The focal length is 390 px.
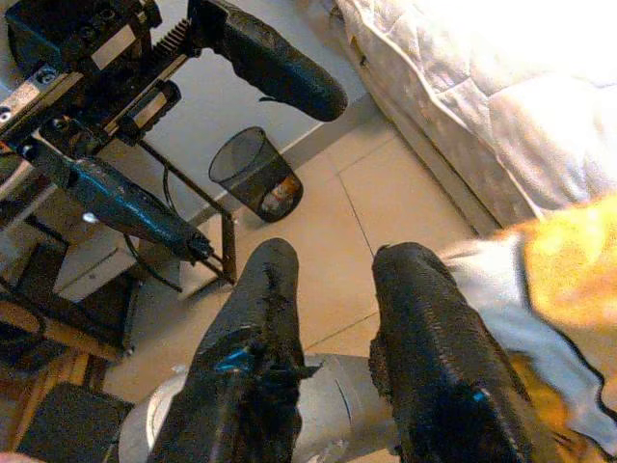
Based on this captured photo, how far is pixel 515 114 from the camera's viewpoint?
36.3 centimetres

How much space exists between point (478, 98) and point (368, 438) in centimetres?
35.1

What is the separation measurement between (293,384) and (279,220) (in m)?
1.412

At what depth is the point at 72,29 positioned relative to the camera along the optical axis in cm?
14.0

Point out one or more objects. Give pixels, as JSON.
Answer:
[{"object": "tiled floor", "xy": [386, 203]}, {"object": "black mesh wastebasket", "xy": [255, 174]}]

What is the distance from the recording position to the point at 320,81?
160 mm

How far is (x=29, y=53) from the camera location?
139 mm

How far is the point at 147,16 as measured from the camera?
0.545 feet

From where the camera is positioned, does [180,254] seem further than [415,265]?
Yes

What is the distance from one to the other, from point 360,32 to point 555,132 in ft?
1.945

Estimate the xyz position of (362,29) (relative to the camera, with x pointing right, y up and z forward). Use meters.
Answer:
(0.108, 0.398, 0.780)

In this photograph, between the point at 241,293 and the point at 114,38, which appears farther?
the point at 114,38

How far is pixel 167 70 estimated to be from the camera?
184mm

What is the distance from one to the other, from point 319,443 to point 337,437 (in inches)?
0.66

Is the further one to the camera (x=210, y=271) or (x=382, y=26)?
(x=210, y=271)

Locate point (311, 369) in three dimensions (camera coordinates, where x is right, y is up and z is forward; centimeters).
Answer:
(0.1, -2.4, 6.8)

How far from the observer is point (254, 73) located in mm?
168

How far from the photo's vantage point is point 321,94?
0.526 ft
